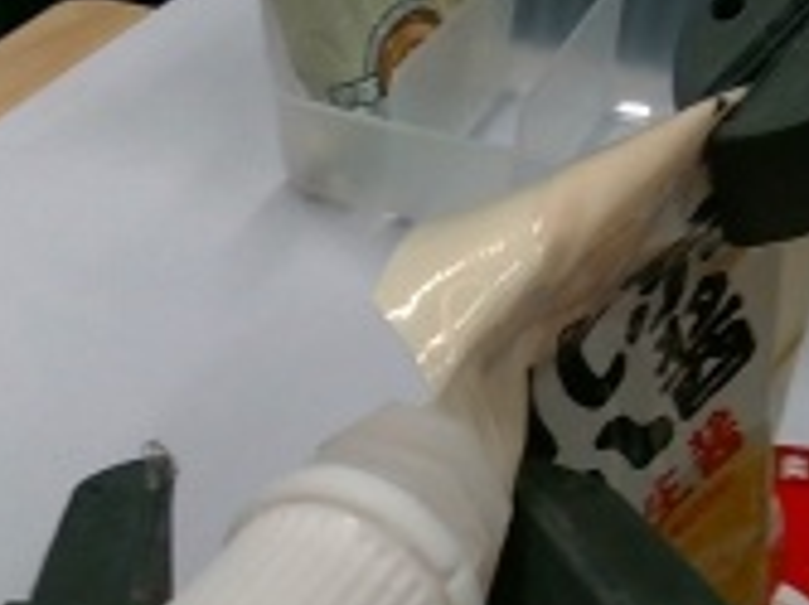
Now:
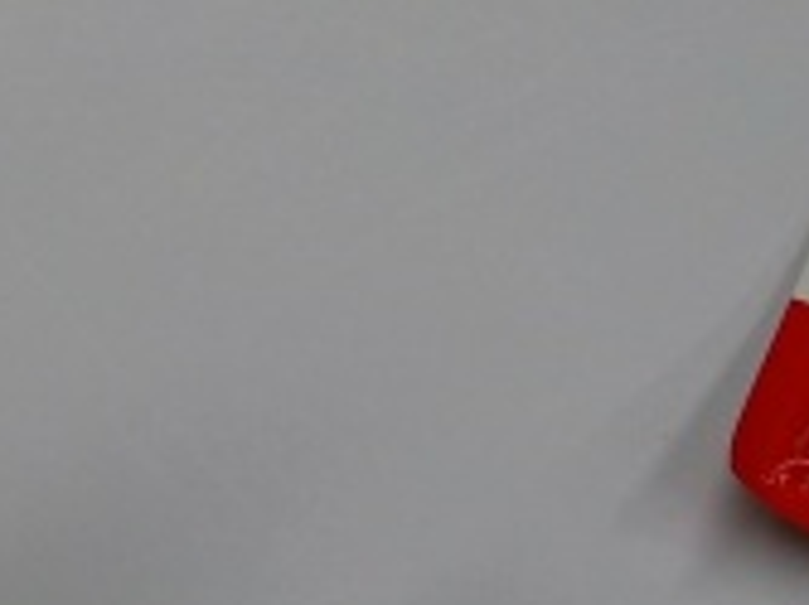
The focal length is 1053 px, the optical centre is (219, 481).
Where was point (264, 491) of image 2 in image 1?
out of view
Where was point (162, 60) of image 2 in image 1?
out of view
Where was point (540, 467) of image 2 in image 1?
out of view
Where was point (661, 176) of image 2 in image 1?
out of view
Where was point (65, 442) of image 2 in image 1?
out of view
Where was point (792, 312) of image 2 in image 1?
out of view
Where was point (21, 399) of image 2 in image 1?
out of view
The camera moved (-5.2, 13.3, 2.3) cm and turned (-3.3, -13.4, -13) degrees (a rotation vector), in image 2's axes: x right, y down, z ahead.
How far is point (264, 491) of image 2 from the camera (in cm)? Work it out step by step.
Same point in image 1: out of view, so can't triangulate
Estimated depth ≈ 20.3 cm
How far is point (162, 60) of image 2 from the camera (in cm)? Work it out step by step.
Same point in image 1: out of view, so can't triangulate
Estimated depth ≈ 31.6 cm
